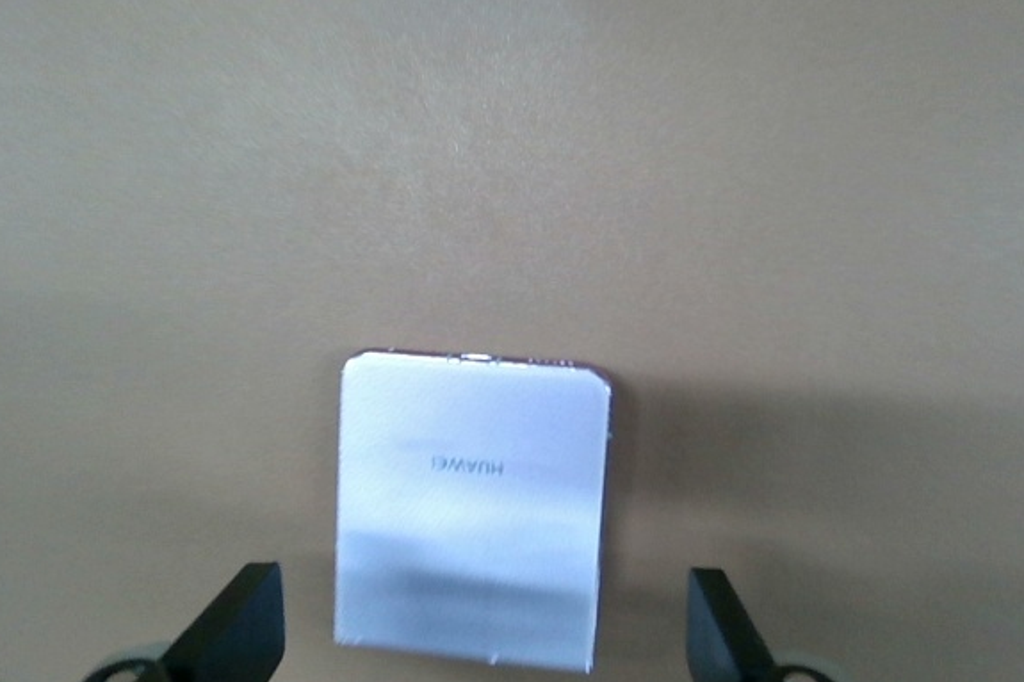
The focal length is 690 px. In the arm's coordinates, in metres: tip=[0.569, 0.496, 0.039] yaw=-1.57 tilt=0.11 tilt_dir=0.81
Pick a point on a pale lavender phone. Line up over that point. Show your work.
Pale lavender phone: at (472, 510)
Spot straight below the gripper: (503, 547)
Error right in the picture ≈ -0.008 m
Error up in the picture ≈ 0.010 m
Picture right, in the arm's axes = (cos(yaw), sin(yaw)) = (cos(-1.57), sin(-1.57)) = (0.001, -1.000)
Picture up, in the arm's axes = (-sin(yaw), cos(yaw)) = (1.000, 0.001)
Move = error right × picture right + error up × picture up = -0.008 × (0.001, -1.000) + 0.010 × (1.000, 0.001) = (0.010, 0.008) m
Goal = tip + move = (0.569, 0.496) + (0.010, 0.008) = (0.579, 0.504) m
Length of the move = √(0.010² + 0.008²) = 0.013 m
Lined up before moving (within 0.02 m)? 0.013 < 0.02, so yes
